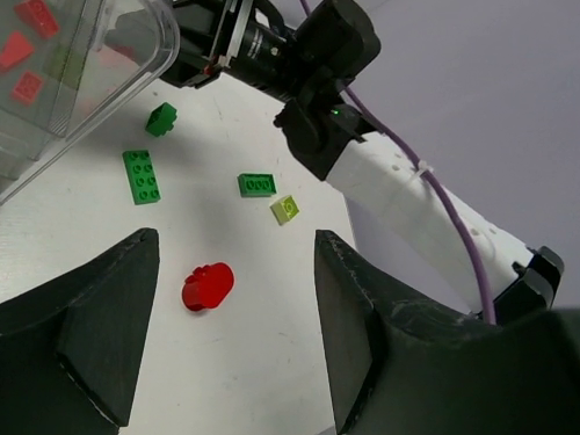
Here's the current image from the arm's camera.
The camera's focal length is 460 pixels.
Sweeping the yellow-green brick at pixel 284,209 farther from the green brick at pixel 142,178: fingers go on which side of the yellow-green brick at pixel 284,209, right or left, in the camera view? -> Left
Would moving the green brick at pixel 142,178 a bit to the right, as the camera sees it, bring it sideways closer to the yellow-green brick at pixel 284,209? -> Yes
